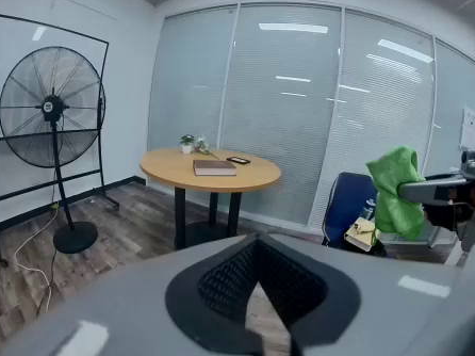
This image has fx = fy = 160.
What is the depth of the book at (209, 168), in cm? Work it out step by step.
True span: about 22.2 cm
Endpoints: (193, 168), (235, 168)
Span in pixels = 235 - 193 = 42 px
Depth = focal length * true span / span in pixels = 160 * 22.2 / 42 = 84.6 cm
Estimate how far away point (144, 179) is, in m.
1.96
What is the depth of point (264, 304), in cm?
77.0
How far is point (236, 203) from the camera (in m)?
1.06
